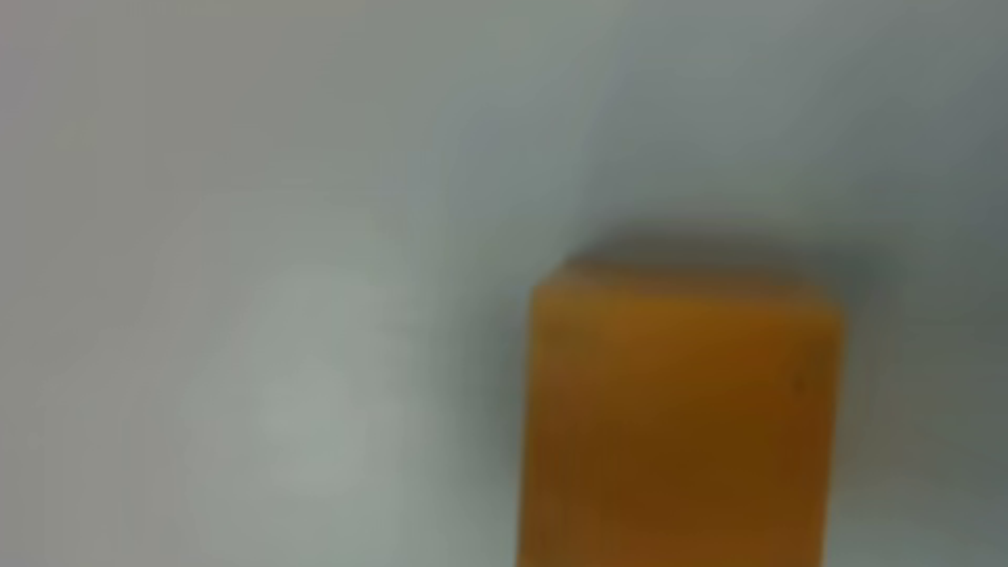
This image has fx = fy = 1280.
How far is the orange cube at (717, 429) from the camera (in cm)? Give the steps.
Actual span ≈ 4.0 cm
Edge pixels: (524, 416), (834, 438)
Span in the image = √((834 − 524)² + (438 − 416)²) = 311 px
Distance from the camera = focal length × actual span ÷ span in the image = 1280 × 4.0 ÷ 311 = 16.5 cm
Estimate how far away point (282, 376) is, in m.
0.217
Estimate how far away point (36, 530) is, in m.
0.221
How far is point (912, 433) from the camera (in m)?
0.215
